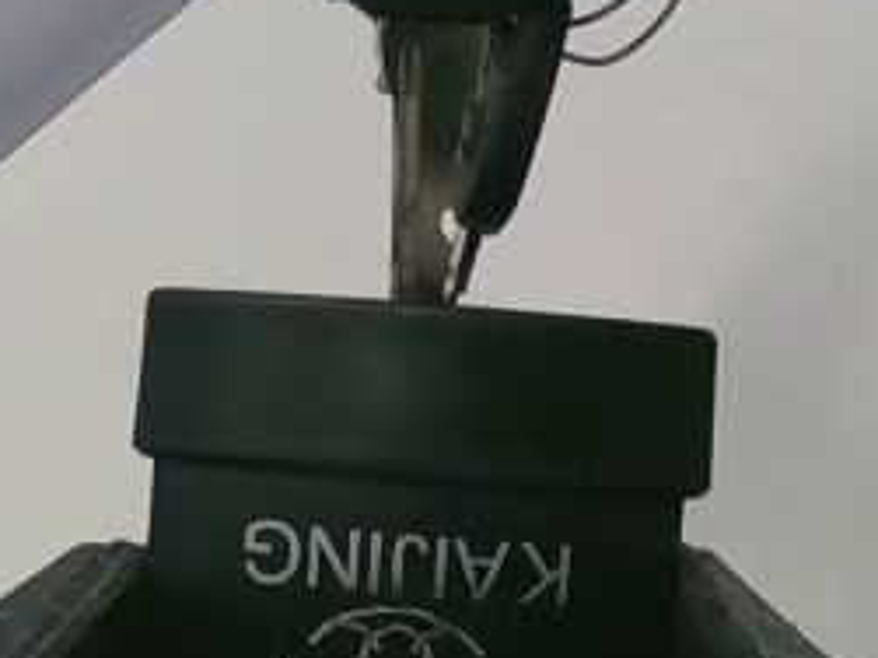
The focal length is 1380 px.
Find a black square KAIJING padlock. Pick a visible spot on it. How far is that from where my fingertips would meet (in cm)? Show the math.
Where the fingertips would meet: pixel (406, 565), depth ≈ 15.0 cm
Black square KAIJING padlock: pixel (414, 540), depth ≈ 13.0 cm
Ahead = object depth - fingertip depth = 13.0 - 15.0 = -2.0 cm
Right of the fingertips ≈ 0.1 cm
Down from the fingertips ≈ -0.4 cm
Distance = √(ahead² + right² + down²) = √((-2.0)² + 0.1² + (-0.4)²) = 2.0 cm
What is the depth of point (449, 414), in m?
0.13
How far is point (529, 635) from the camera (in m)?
0.13
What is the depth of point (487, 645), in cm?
13.0
